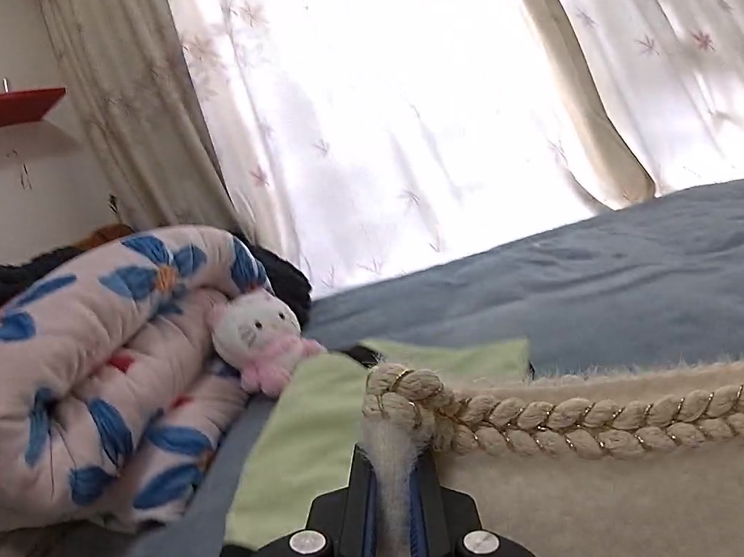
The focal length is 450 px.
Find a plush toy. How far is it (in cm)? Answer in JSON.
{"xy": [258, 338], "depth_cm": 72.0}
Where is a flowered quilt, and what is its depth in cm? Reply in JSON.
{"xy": [89, 400], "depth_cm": 48.3}
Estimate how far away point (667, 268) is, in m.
0.57
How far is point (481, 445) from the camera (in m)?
0.14
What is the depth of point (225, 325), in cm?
72.4
